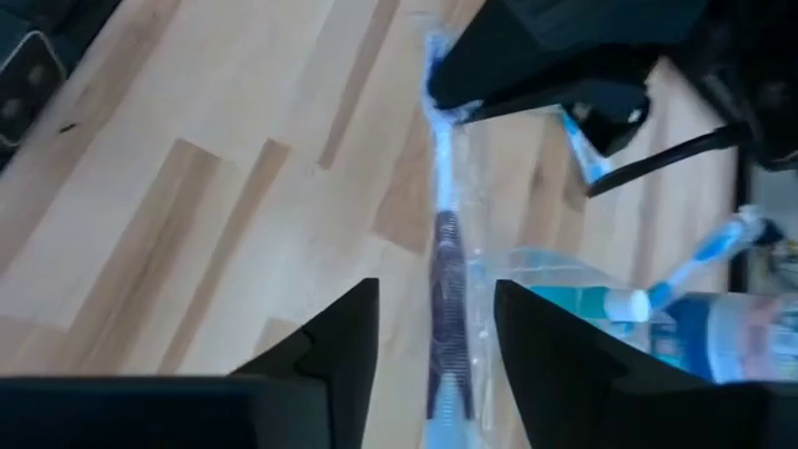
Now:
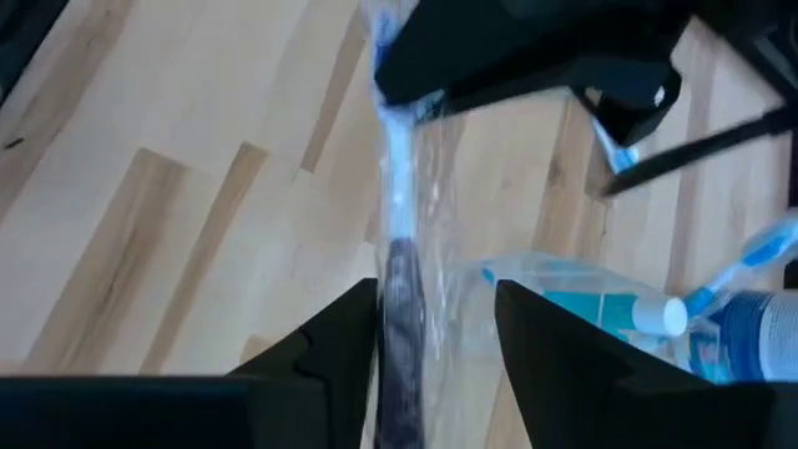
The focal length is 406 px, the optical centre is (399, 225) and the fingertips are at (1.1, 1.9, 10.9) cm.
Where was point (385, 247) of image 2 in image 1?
[431, 218]
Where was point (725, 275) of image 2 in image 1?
[680, 270]
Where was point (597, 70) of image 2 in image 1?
[595, 91]
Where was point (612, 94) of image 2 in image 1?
[601, 110]
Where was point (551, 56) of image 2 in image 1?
[556, 79]
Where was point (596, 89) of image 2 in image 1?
[583, 107]
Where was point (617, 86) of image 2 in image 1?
[606, 104]
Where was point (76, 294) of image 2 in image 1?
[116, 271]
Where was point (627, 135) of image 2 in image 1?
[608, 146]
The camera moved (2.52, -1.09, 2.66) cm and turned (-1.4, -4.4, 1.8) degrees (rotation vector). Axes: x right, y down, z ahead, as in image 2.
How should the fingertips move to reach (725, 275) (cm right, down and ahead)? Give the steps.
Match in image 1: (680, 270)
Lens distortion: small
Without the rotation = (680, 270) rotated by (1.4, 4.4, -1.8) degrees = (729, 252)
Disparity in y = 252 − 275 = -23 px
Pixels from centre = 252 − 225 = 27 px
Depth = (focal length × move down − pixels from centre × move ahead) / disparity = (406 × (-1.09) − 27 × 2.66) / (-23) = (-442.54 − 71.82) / (-23) = -514.36 / (-23) = 22.4 cm
Right of the camera ≈ 18.2 cm
Down from the camera ≈ 2.8 cm
From the fingertips = (right, down, depth) − fingertips = (18.2, 2.8, 22.4) − (1.1, 1.9, 10.9) = (17.1, 0.9, 11.5) cm
Between the fingers? no
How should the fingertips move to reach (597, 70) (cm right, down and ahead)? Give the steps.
Match in image 1: (595, 91)
Lens distortion: small
Without the rotation = (595, 91) rotated by (1.4, 4.4, -1.8) degrees = (632, 67)
Disparity in x = 632 − 597 = 35 px
Pixels from centre = 632 − 399 = 233 px
Depth = (focal length × move right − pixels from centre × move ahead) / disparity = (406 × 2.52 − 233 × 2.66) / 35 = (1023.12 − 619.78) / 35 = 403.34 / 35 = 11.5 cm
Right of the camera = (x − centre x) × depth / focal length = (597 − 399) × 11.5 / 406 = 5.6 cm
Down from the camera = (y − centre y) × depth / focal length = (70 − 225) × 11.5 / 406 = -4.4 cm
From the fingertips = (right, down, depth) − fingertips = (5.6, -4.4, 11.5) − (1.1, 1.9, 10.9) = (4.5, -6.3, 0.6) cm
Between the fingers? no
